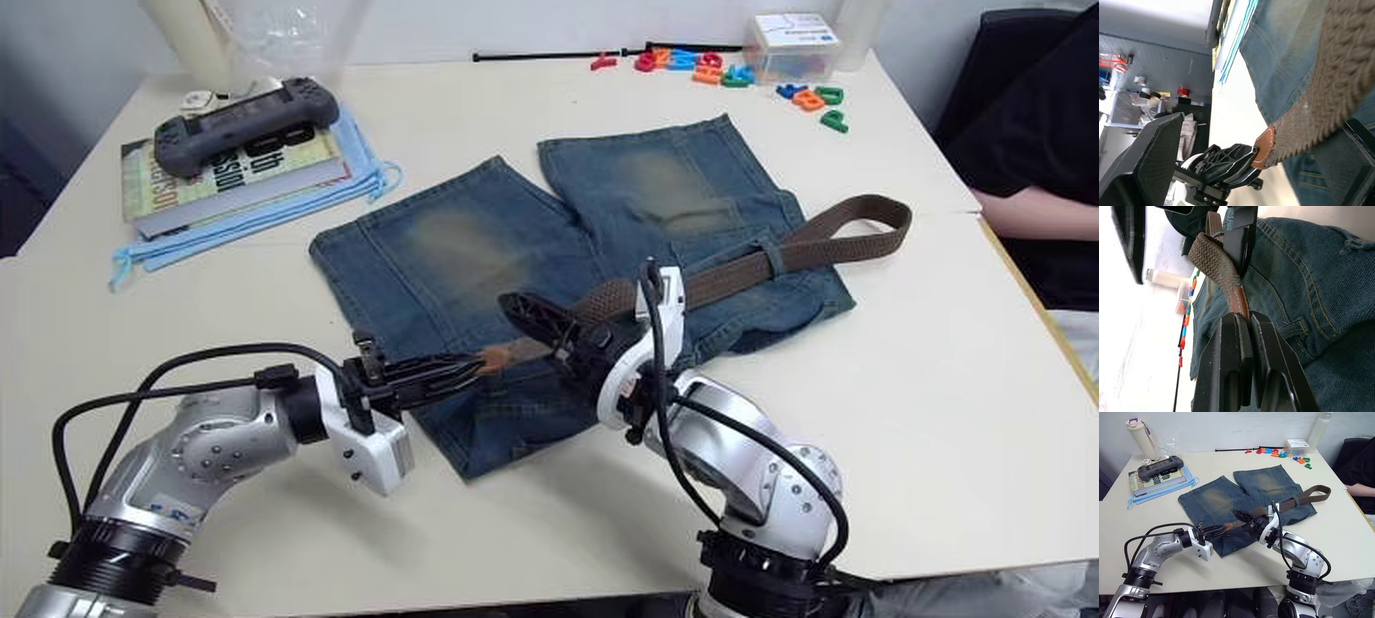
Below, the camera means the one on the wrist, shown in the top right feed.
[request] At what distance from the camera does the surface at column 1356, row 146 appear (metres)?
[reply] 0.062
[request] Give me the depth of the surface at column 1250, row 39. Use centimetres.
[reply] 36.2
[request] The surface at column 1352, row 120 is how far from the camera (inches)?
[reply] 2.8
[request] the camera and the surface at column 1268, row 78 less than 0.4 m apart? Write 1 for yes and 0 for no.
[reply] 1
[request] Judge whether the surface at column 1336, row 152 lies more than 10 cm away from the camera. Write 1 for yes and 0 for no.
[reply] 0
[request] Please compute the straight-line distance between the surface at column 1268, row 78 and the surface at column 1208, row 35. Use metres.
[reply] 0.333
